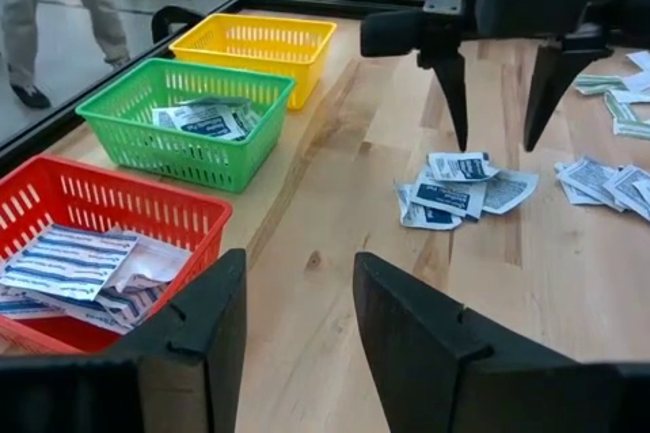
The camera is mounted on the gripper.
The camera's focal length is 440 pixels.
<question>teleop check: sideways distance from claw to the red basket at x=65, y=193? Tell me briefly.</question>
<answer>For the red basket at x=65, y=193: 148 millimetres to the left.</answer>
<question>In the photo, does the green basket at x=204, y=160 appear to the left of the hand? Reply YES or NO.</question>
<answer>YES</answer>
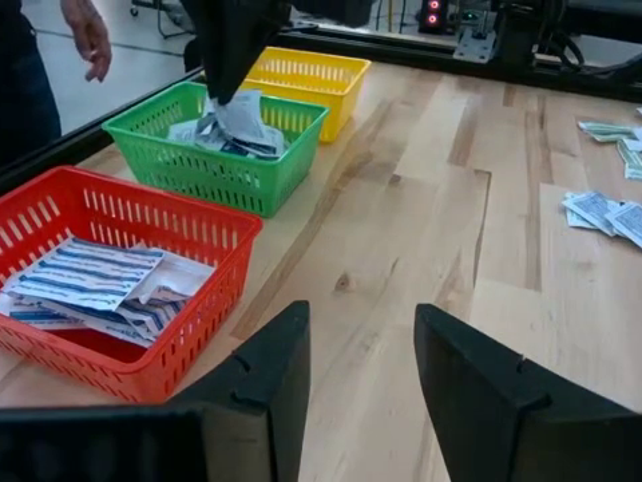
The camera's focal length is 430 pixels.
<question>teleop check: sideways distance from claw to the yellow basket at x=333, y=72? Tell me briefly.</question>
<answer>For the yellow basket at x=333, y=72: 5 millimetres to the left.</answer>
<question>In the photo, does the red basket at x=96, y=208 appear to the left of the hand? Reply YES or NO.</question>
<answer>YES</answer>
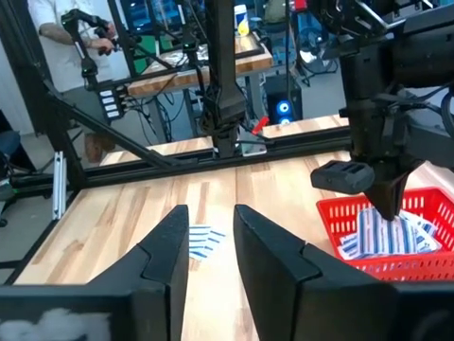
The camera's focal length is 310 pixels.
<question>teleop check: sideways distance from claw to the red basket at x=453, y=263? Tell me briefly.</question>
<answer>For the red basket at x=453, y=263: 265 millimetres to the right.</answer>
